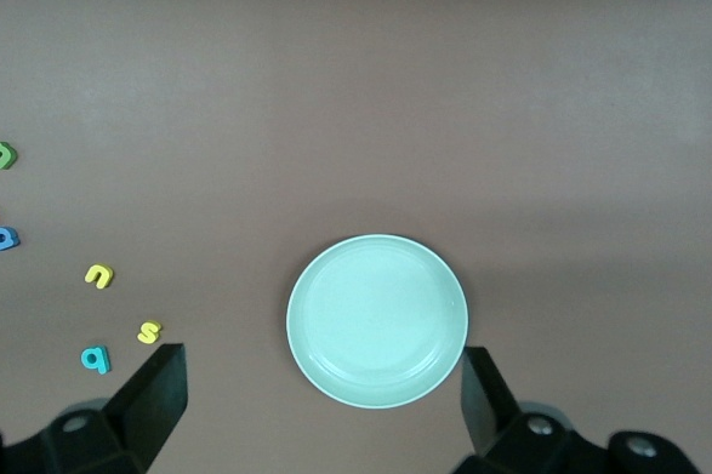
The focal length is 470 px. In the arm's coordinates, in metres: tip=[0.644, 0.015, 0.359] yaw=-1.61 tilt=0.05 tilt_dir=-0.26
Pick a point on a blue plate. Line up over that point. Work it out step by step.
Blue plate: pixel (376, 314)
Where the gripper would land: (343, 217)
Gap right in the image ≈ 0.036 m
Gap up in the image ≈ -0.112 m
Image right, in the arm's axes = (cos(yaw), sin(yaw)) = (cos(-1.61), sin(-1.61)) = (-0.039, -0.999)
Image up, in the arm's axes = (-sin(yaw), cos(yaw)) = (0.999, -0.039)
Move = gap right × image right + gap up × image up = 0.036 × (-0.039, -0.999) + (-0.112) × (0.999, -0.039) = (-0.113, -0.032) m
Goal = tip + move = (0.644, 0.015) + (-0.113, -0.032) = (0.531, -0.017) m
Length of the move = √((-0.113)² + (-0.032)²) = 0.117 m
Already lined up (within 0.02 m)? 0.117 ≥ 0.02, so no
